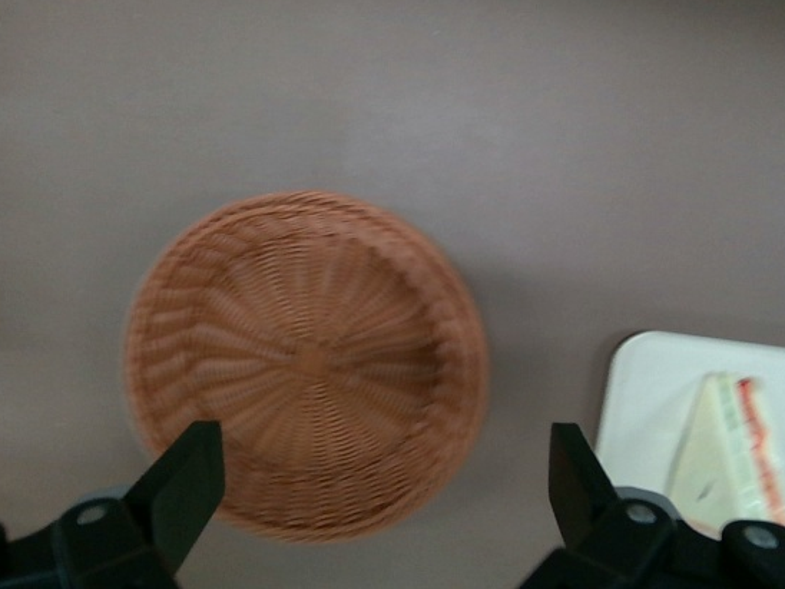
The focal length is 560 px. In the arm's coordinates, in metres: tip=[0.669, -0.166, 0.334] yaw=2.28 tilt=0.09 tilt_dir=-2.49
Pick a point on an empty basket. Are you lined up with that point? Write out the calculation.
Empty basket: pixel (307, 360)
Where the gripper would land: (414, 287)
Error right in the picture ≈ -0.096 m
Error up in the picture ≈ -0.064 m
Picture right, in the arm's axes = (cos(yaw), sin(yaw)) = (cos(2.28), sin(2.28)) = (-0.651, 0.759)
Picture up, in the arm's axes = (-sin(yaw), cos(yaw)) = (-0.759, -0.651)
Move = error right * picture right + error up * picture up = -0.096 * (-0.651, 0.759) + (-0.064) * (-0.759, -0.651) = (0.111, -0.031) m
New position = tip + move = (0.669, -0.166) + (0.111, -0.031) = (0.780, -0.197) m
Distance to move = sqrt(0.111^2 + (-0.031)^2) = 0.115 m
Lined up (within 0.02 m)? 0.115 >= 0.02, so no
